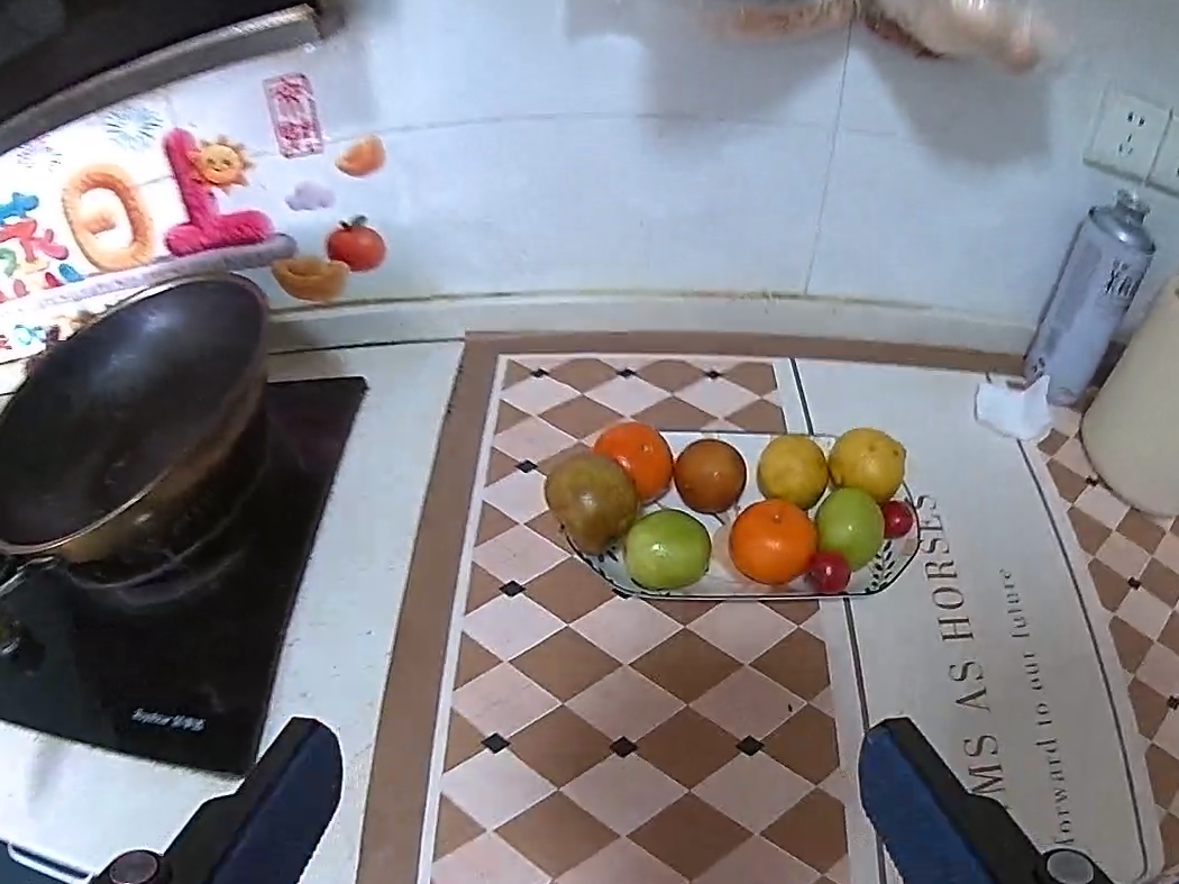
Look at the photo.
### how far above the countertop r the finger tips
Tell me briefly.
I'd estimate 0.309 meters.

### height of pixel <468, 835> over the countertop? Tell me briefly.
It's 0.000 meters up.

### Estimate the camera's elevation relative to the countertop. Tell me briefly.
It's 0.435 meters up.

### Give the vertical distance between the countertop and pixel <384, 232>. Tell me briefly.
Its height is 0.128 meters.

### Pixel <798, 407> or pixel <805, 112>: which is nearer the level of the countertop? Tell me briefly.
It's pixel <798, 407>.

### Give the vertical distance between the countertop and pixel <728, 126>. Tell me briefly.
Its height is 0.226 meters.

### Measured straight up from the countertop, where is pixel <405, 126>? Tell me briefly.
Its height is 0.235 meters.

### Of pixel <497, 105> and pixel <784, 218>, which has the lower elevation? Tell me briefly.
It's pixel <784, 218>.

